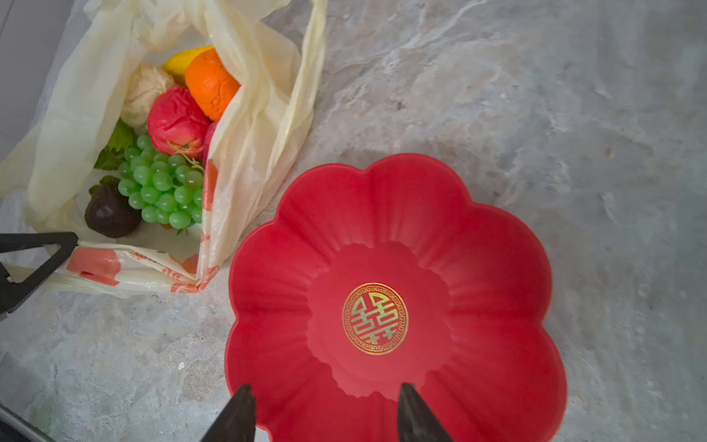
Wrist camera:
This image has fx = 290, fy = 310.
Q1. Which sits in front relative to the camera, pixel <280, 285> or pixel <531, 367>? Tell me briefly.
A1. Pixel <531, 367>, I think.

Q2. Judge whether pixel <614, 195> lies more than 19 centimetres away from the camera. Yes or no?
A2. Yes

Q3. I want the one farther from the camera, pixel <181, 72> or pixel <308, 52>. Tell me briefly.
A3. Pixel <181, 72> lies farther out.

